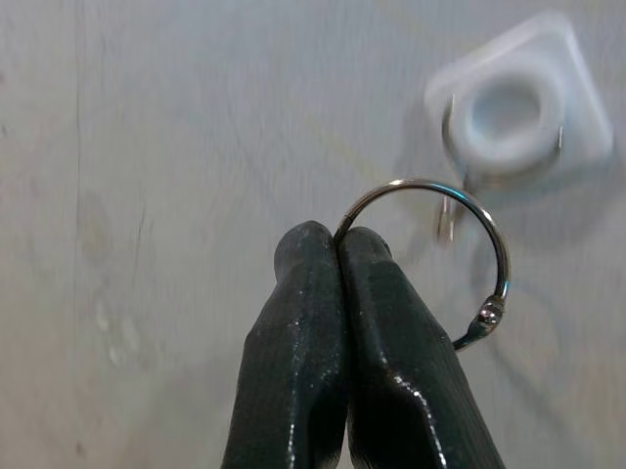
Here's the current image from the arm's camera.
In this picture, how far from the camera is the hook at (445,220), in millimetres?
Approximately 133 mm
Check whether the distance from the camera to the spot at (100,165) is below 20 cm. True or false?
False
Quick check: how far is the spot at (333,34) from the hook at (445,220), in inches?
Approximately 3.4 in
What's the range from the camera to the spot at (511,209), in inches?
Approximately 4.8 in
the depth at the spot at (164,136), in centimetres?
Approximately 22.8 cm
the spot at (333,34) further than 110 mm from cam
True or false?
True
